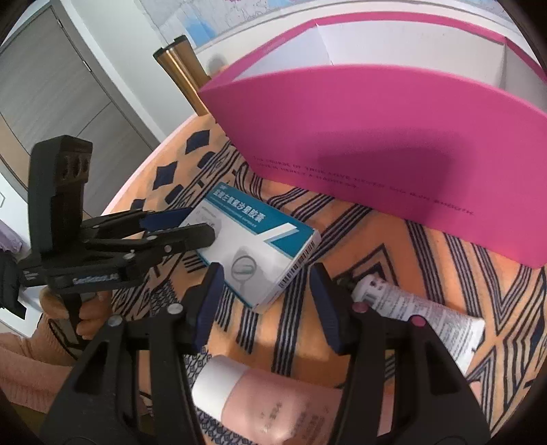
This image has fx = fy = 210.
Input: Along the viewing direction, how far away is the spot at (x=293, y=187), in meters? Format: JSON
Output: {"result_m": 0.186}
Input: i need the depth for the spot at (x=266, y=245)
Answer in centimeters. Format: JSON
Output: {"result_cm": 13.8}
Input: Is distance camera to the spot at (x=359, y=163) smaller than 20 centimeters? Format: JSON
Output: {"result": true}
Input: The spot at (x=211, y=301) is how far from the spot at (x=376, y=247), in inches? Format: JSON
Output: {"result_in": 4.2}
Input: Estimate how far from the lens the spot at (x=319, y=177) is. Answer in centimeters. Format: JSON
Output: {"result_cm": 14.9}
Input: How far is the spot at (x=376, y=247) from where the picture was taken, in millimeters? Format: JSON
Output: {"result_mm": 123}
